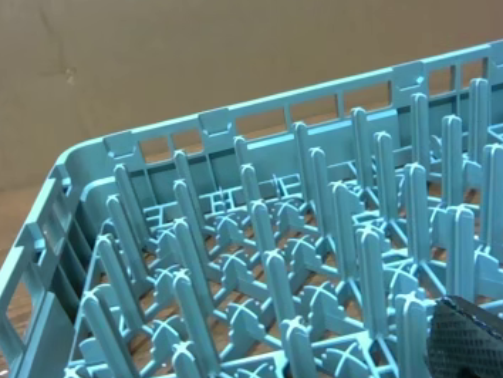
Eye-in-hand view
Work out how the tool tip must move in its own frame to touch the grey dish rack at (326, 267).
3.4 inches to the right, 5.9 inches down, 8.1 inches forward
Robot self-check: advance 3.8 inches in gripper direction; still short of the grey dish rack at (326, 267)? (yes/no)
yes
